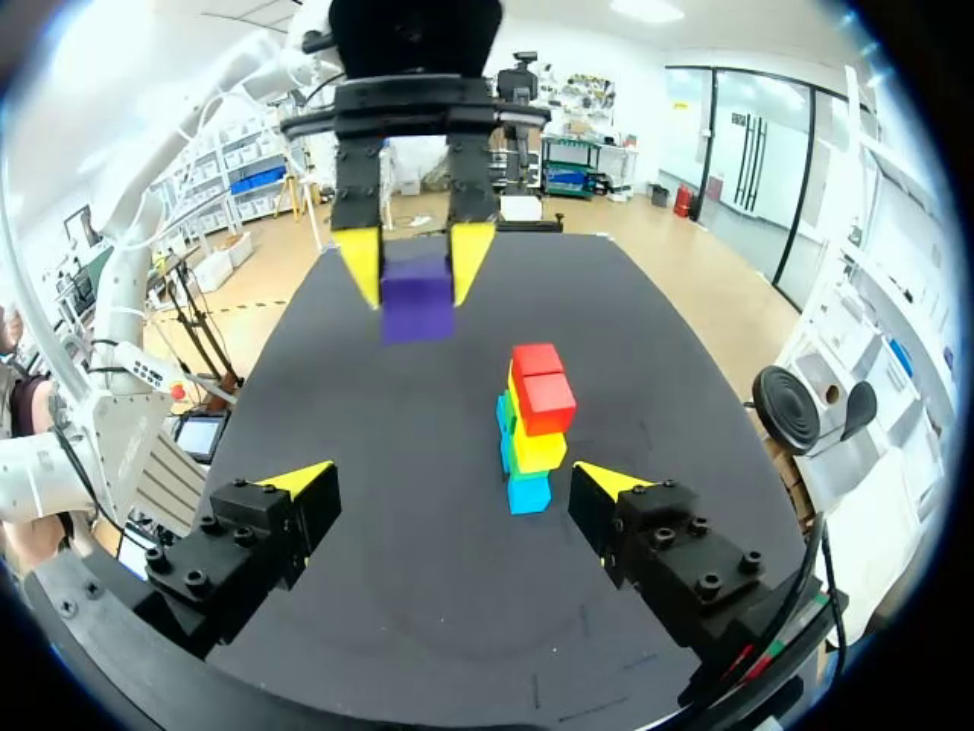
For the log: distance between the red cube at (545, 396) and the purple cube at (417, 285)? 11.4 cm
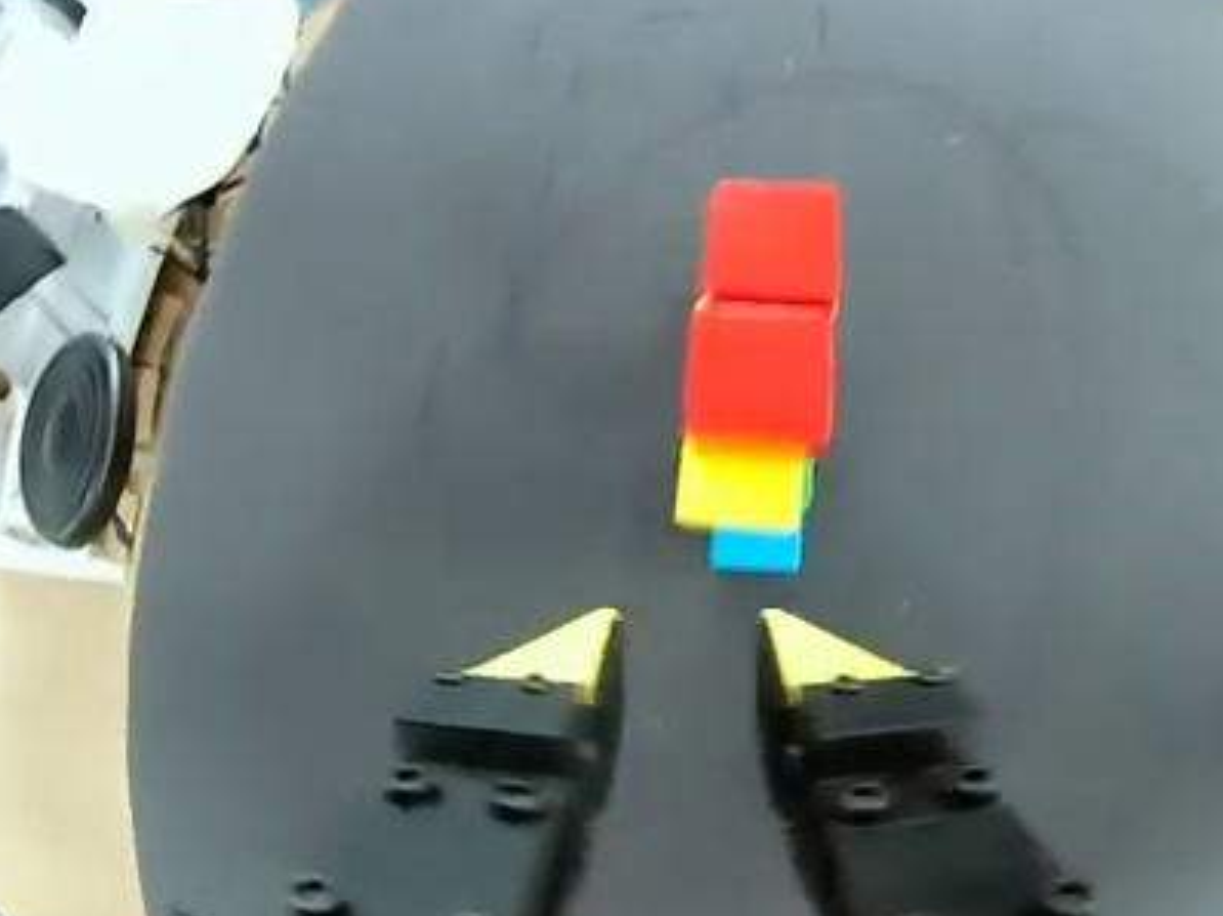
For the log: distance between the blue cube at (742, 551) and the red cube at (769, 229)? 11.4 cm
